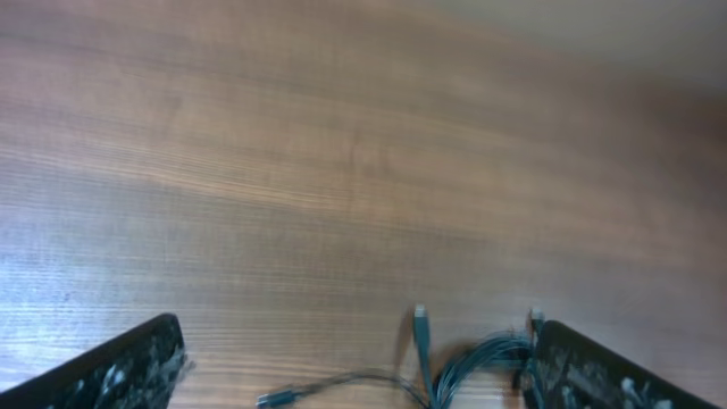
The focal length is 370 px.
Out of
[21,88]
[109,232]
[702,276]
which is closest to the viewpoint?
[109,232]

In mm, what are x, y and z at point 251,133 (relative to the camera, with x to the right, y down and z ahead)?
(-103, -66, 337)

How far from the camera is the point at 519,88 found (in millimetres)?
518

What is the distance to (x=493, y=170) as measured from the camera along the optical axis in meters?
0.411

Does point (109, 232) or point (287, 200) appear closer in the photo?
point (109, 232)

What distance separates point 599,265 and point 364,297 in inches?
10.51

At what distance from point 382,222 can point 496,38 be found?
16.42 inches

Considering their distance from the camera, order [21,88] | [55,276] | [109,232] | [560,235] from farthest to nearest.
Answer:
1. [560,235]
2. [21,88]
3. [109,232]
4. [55,276]

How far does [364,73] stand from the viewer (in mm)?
430

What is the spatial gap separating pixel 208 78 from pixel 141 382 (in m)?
0.336

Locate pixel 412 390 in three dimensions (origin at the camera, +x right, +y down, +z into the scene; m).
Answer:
(0.035, 0.132, 0.263)

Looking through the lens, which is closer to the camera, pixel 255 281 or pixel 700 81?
pixel 255 281

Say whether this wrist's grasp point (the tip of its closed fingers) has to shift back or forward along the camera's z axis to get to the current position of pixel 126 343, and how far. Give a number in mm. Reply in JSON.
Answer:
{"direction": "back", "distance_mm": 21}

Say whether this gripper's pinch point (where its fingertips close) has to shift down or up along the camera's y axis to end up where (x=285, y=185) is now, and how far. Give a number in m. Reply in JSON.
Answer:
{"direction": "up", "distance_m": 0.051}

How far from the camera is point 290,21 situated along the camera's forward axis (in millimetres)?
440

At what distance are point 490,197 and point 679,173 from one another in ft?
1.187

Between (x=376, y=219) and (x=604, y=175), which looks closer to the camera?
(x=376, y=219)

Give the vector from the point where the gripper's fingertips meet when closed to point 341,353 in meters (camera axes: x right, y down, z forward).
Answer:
(-0.015, 0.072, 0.165)

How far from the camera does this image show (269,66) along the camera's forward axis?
390 millimetres

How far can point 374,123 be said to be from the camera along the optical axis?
392mm

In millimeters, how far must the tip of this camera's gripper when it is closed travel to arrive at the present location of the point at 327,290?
192

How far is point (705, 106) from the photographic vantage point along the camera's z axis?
2.261 feet

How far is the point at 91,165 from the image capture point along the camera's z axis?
277mm

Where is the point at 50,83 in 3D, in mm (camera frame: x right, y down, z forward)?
(-260, -101, 302)

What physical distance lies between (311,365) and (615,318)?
0.981 feet

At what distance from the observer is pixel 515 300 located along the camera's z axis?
0.330 meters
